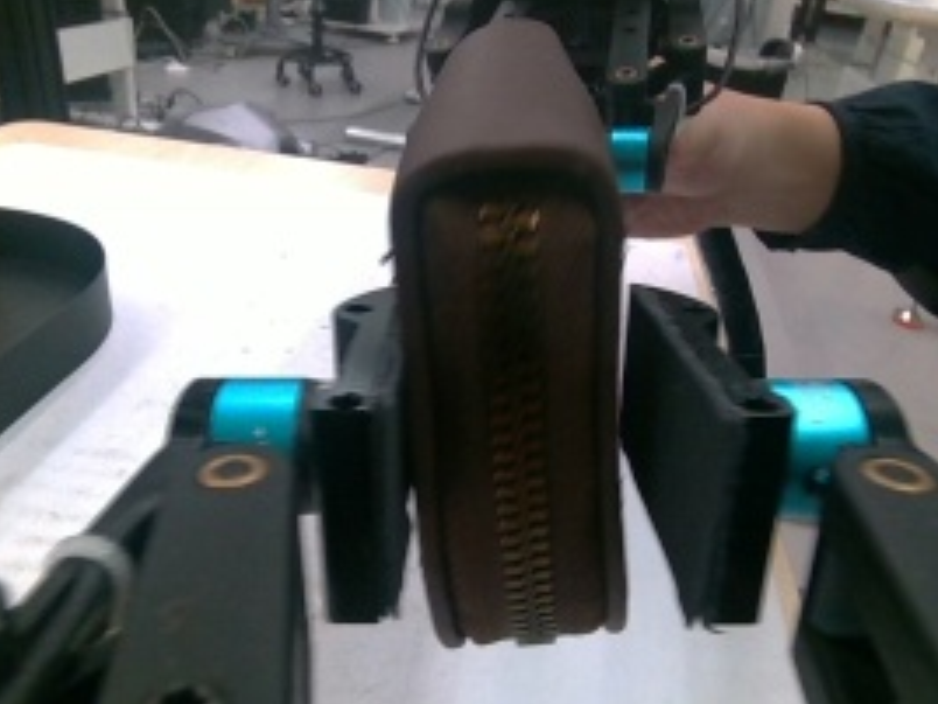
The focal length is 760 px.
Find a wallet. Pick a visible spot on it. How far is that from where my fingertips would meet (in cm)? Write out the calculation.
Where the fingertips would meet: pixel (516, 393), depth: about 11.4 cm
Wallet: pixel (516, 274), depth: about 7.9 cm
Ahead = object depth - fingertip depth = 7.9 - 11.4 = -3.5 cm
Right of the fingertips: about -0.3 cm
Down from the fingertips: about -1.5 cm
Distance = sqrt(ahead^2 + right^2 + down^2) = sqrt((-3.5)^2 + (-0.3)^2 + (-1.5)^2) = 3.8 cm
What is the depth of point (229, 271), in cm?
41.8
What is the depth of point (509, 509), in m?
0.09
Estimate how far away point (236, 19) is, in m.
3.68
